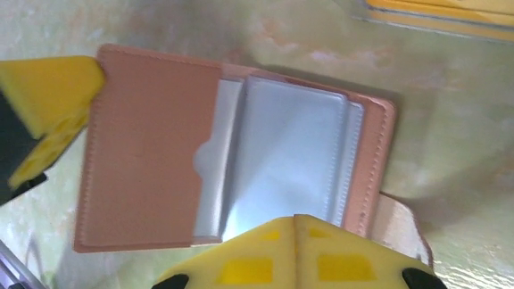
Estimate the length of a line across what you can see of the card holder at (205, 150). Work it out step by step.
Physical size ≈ 13.4 cm
Opposite edges: (86, 147), (378, 185)
Size in the image = √((378 - 86)² + (185 - 147)²) = 294 px
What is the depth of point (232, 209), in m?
0.19
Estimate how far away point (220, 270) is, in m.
0.07
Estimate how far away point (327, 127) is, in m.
0.16
